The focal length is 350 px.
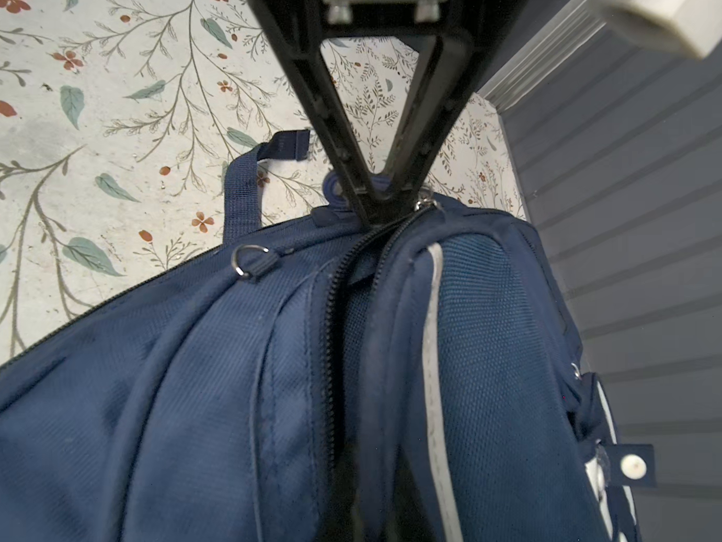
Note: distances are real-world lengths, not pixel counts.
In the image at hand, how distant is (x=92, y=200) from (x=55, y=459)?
16.7cm

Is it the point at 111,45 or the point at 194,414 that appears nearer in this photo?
the point at 194,414

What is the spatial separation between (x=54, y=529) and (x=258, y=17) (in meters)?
0.128

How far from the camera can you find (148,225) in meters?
0.233

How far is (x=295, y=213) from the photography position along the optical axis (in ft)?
0.975

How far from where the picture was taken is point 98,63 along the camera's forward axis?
0.825ft

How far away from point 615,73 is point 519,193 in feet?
0.677

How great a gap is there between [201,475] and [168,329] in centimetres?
4.0

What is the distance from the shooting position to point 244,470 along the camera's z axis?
0.091 m

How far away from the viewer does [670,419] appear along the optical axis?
385 millimetres

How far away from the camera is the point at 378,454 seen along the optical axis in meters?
0.078

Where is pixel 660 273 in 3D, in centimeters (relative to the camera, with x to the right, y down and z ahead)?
(36.5, 0.2, 41.2)

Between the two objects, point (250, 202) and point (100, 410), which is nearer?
point (100, 410)

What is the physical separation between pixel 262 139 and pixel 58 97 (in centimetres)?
13.2

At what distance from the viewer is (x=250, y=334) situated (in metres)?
0.105

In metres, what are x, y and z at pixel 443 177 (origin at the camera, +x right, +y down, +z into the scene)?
(0.105, -0.113, 0.441)

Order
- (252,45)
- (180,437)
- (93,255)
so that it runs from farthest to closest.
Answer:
(252,45)
(93,255)
(180,437)

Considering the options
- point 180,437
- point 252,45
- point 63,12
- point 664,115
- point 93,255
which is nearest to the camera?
point 180,437

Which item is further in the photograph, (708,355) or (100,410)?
(708,355)

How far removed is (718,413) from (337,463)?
47.2 centimetres

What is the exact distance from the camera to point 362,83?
1.370ft

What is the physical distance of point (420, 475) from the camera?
8.5cm

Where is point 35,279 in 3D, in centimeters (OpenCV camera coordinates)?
(-16.9, 0.4, 19.4)
